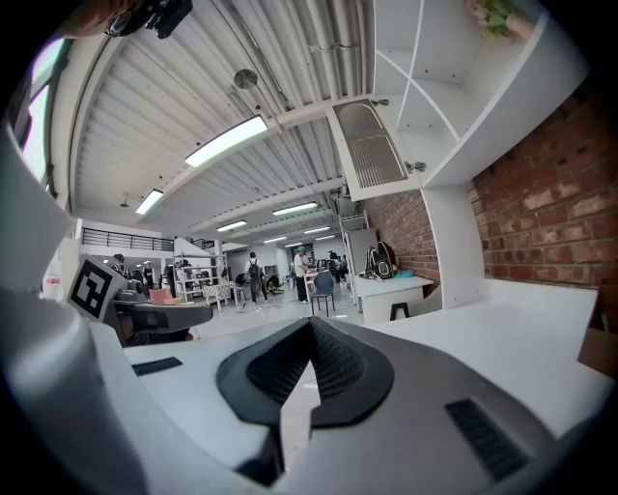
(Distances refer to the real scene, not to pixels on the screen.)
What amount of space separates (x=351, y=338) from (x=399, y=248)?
75.64 inches

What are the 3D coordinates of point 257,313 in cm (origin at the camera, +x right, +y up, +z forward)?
(-128.5, -164.5, 319.9)

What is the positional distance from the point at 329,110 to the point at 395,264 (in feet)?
4.89

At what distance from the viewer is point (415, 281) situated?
3.533ft

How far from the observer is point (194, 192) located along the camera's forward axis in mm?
2628

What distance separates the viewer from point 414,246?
48.85 inches

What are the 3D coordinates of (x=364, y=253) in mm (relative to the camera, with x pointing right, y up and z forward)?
(959, -158, 2533)

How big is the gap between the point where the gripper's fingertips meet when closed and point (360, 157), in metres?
0.69

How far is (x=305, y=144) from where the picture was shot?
84.84 inches

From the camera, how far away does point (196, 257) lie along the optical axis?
411.6 cm

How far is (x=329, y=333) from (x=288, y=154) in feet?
9.04

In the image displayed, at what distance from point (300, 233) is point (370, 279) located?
131.77 inches

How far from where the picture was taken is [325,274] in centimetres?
306.5

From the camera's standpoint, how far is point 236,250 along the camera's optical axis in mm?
4846

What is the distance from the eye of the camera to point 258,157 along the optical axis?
2.18m

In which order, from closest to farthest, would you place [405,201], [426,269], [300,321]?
[300,321], [426,269], [405,201]

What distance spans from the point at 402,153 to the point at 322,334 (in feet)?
2.48

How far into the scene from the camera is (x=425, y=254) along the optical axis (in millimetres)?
1062

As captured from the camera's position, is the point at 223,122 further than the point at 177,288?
No

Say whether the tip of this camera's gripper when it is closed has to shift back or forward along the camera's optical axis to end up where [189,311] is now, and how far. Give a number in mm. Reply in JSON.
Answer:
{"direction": "forward", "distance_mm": 34}

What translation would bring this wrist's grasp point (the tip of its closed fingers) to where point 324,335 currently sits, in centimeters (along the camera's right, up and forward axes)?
(1.6, -0.6, -2.1)

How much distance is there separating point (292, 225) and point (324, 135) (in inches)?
117.25

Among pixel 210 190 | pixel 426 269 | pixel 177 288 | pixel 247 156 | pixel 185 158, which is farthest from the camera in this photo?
pixel 177 288

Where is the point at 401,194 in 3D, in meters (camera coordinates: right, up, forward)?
(0.916, 0.510, 1.310)

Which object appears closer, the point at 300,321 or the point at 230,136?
the point at 300,321

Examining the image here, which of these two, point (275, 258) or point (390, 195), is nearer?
point (390, 195)

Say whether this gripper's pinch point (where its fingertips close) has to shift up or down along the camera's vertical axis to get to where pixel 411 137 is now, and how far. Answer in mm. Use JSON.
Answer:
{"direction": "up", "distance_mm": 558}
